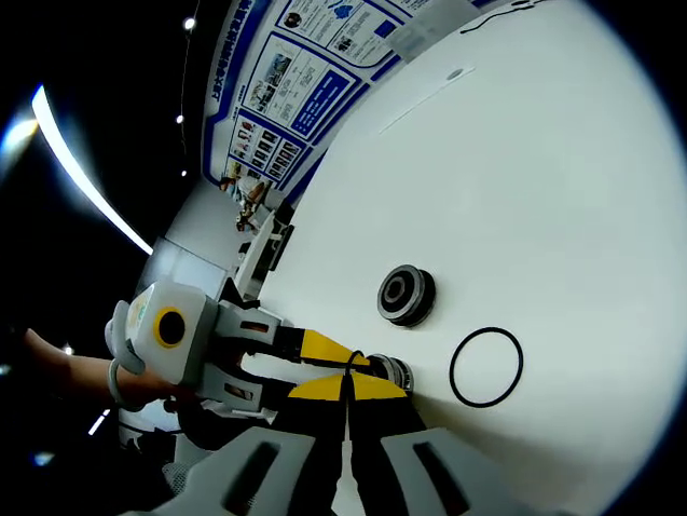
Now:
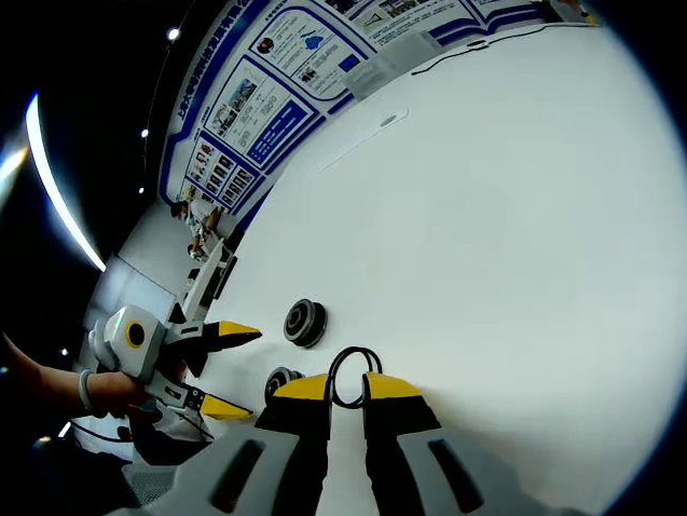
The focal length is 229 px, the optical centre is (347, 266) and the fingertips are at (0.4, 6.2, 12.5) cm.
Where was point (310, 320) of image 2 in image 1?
[419, 293]
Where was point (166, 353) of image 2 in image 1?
[219, 345]
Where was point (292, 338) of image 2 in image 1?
[394, 316]
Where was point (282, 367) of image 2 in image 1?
[377, 354]
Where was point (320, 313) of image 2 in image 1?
[430, 284]
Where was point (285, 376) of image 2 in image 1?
[383, 364]
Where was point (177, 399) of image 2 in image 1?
[247, 400]
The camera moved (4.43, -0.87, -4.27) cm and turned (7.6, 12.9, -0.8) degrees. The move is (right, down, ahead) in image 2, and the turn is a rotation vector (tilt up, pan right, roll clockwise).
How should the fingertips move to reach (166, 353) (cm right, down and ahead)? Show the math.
Match in image 1: (219, 345)
Lens distortion: too large to triangulate
Depth: about 18.4 cm
Right of the camera: about -20.3 cm
Down from the camera: about 9.7 cm
Offset = (right, down, depth) - fingertips = (-20.3, 9.7, 18.4) - (0.4, 6.2, 12.5) = (-20.7, 3.5, 5.9) cm
Would the fingertips close on that exact spot? no
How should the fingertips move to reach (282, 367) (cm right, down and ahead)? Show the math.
Match in image 1: (377, 354)
Lens distortion: too large to triangulate
Depth: about 17.3 cm
Right of the camera: about -5.4 cm
Down from the camera: about 8.4 cm
Offset = (right, down, depth) - fingertips = (-5.4, 8.4, 17.3) - (0.4, 6.2, 12.5) = (-5.8, 2.2, 4.8) cm
Would the fingertips close on that exact spot? no
